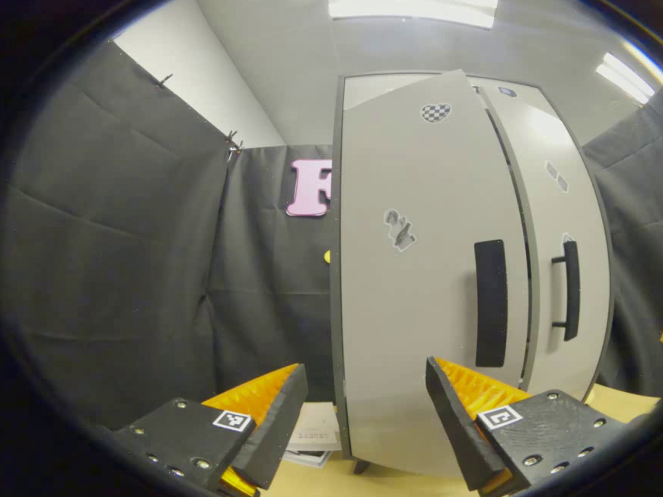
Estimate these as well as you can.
Tell which is farther away: pixel 426,227 or pixel 276,120.
a) pixel 276,120
b) pixel 426,227
a)
Tell which is farther away: pixel 339,386 or pixel 299,167.
a) pixel 299,167
b) pixel 339,386
a)
Depth reading at pixel 290,344?
a) 1482 mm
b) 838 mm
b)
Find the depth of pixel 209,146.
a) 1961 mm
b) 910 mm
c) 196 mm
d) 422 mm
b)
In three-dimensional space, how far apart are pixel 339,386 and pixel 299,167?
a) 975 mm
b) 3715 mm
c) 1523 mm
d) 2378 mm
a)
How far into the scene is pixel 195,100, counting from the camera?
a) 3716 mm
b) 1870 mm
c) 474 mm
d) 941 mm
d)
How far off is pixel 426,227 from pixel 195,100?
a) 738 mm
b) 1406 mm
c) 2676 mm
d) 388 mm
b)
how far pixel 209,146 from pixel 276,120
a) 1346 mm
b) 639 mm
a)
